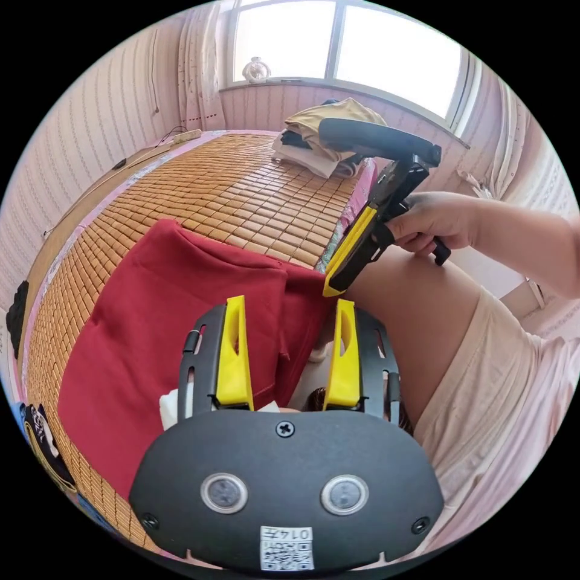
Depth to the point at (310, 434), please. (Unit: cm) Number only.
4
Find which of the point at (431, 368) and the point at (272, 229) lies farther from the camera.
point at (272, 229)
Compute the depth of the point at (288, 309) in camera coordinates. (Unit: cm) Number only.
22
Tell me how far into the scene the point at (402, 327) sits, measured from the camera. (Unit: cm) Number only.
19
What's the range from the camera to the point at (220, 272) in cm? Number only.
20
